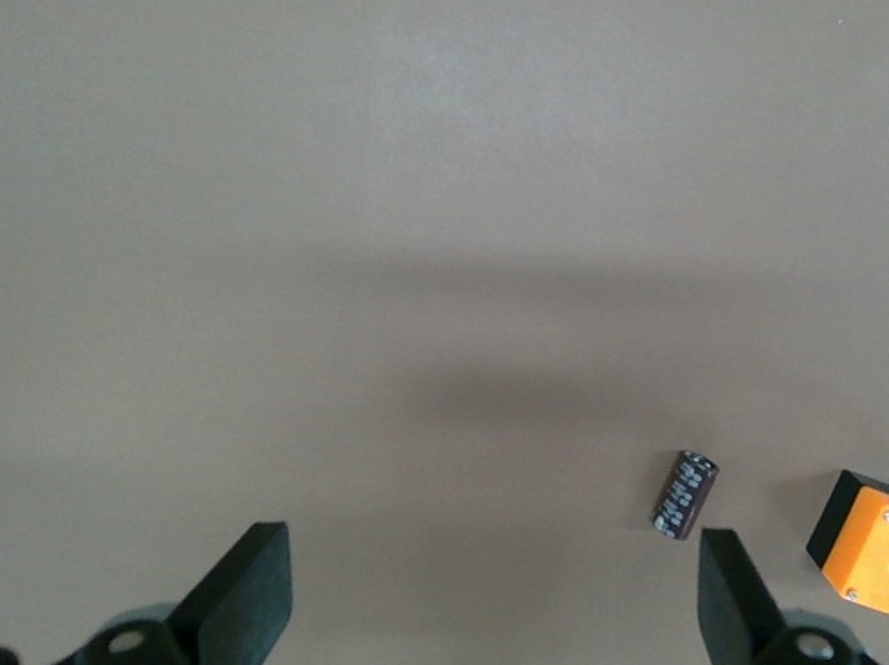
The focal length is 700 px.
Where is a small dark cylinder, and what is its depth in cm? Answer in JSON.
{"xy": [684, 492], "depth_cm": 53.5}
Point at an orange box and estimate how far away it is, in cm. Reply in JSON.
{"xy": [888, 548], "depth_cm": 51.0}
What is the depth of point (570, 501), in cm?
55.3
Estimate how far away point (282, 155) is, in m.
0.493
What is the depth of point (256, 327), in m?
0.514
